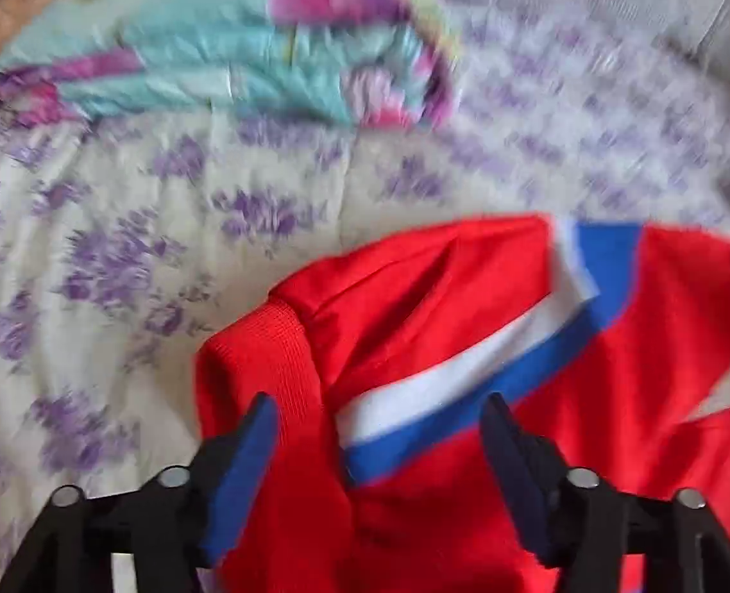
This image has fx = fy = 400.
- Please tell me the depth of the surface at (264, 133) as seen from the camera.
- 0.272m.
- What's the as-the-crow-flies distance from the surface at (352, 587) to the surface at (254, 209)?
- 0.208m.
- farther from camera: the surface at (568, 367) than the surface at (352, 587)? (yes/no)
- Yes.
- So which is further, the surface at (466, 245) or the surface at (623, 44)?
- The surface at (623, 44).
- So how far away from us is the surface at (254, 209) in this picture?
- 0.230m.
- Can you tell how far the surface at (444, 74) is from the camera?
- 0.268m.
